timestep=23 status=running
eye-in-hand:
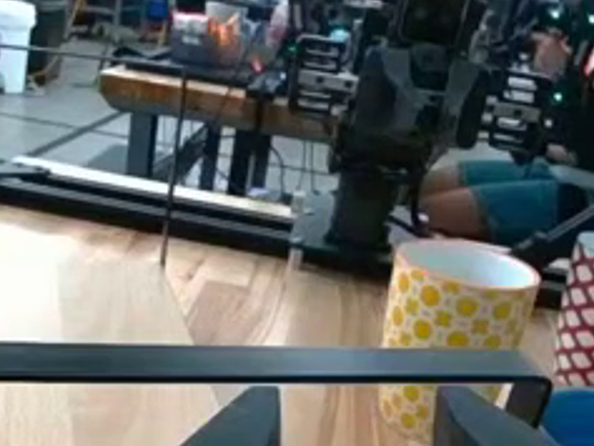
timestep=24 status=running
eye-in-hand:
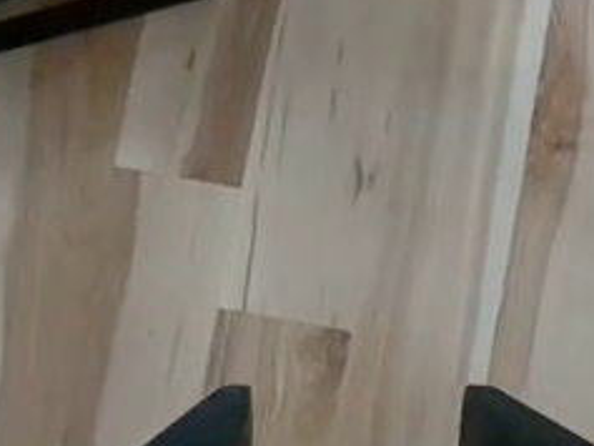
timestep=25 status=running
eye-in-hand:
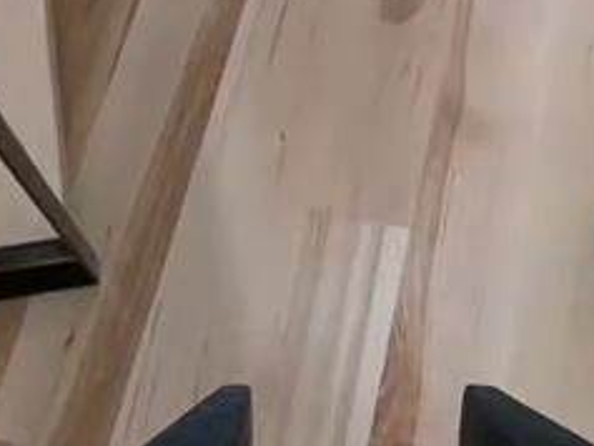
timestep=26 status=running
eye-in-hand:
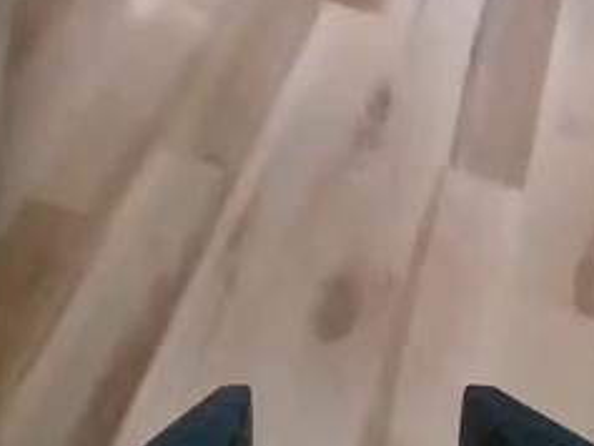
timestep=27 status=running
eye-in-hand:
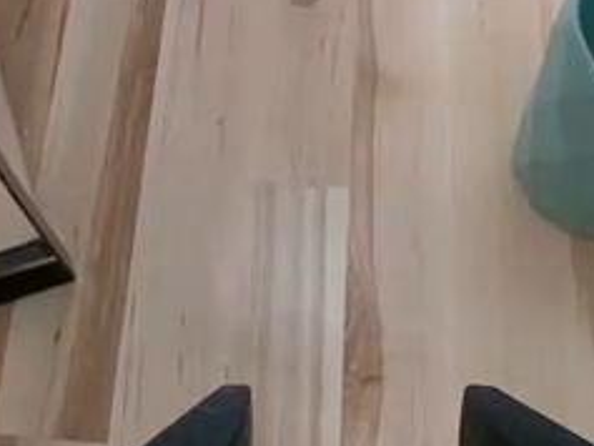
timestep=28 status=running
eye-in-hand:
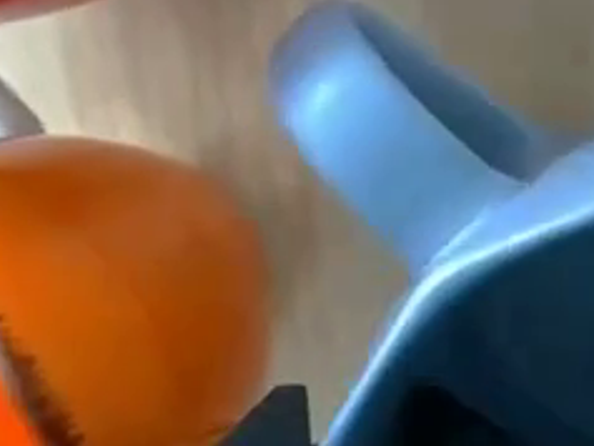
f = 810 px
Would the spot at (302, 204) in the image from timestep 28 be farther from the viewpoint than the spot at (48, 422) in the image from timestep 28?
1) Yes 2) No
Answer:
1
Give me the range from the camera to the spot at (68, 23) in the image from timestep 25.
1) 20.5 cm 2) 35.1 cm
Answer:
2
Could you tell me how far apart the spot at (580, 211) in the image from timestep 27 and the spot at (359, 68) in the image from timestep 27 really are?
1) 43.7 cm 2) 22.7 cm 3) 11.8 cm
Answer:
3
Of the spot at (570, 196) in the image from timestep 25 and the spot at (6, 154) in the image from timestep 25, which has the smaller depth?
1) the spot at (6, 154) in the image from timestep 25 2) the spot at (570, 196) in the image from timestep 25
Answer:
1
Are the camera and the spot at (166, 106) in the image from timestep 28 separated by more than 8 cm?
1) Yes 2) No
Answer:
1
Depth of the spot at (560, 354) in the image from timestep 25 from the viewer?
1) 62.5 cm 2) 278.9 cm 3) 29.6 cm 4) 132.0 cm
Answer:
3
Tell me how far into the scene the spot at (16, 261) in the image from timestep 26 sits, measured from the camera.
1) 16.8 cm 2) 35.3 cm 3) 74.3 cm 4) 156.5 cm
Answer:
2
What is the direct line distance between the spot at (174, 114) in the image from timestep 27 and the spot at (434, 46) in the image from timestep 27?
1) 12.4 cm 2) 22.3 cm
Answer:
1
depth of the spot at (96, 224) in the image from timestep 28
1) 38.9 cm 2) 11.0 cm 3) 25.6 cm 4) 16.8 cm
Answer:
2
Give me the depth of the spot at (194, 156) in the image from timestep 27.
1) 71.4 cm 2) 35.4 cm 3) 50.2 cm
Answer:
2
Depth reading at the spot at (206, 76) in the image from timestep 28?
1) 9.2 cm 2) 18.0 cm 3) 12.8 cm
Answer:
2
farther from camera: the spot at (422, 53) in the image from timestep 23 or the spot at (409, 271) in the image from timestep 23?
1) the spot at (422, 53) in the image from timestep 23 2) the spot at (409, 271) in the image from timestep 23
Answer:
1
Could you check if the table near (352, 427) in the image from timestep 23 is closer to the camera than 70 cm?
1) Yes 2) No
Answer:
1
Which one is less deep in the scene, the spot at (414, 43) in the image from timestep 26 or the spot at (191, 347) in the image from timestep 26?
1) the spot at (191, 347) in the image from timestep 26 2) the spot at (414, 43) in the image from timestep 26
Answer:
1
